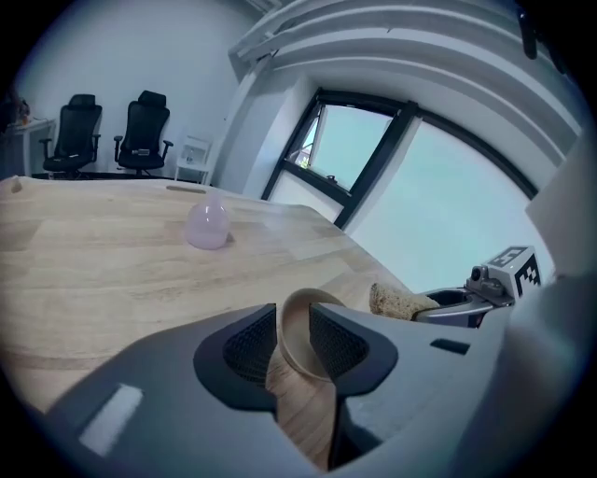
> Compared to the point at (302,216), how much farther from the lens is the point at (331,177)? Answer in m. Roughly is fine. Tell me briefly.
Estimated 0.7m.
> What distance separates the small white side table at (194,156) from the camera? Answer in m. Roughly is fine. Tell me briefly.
Close to 1.5m.
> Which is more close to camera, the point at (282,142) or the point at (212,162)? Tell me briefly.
Should be the point at (282,142).
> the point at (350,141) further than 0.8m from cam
Yes
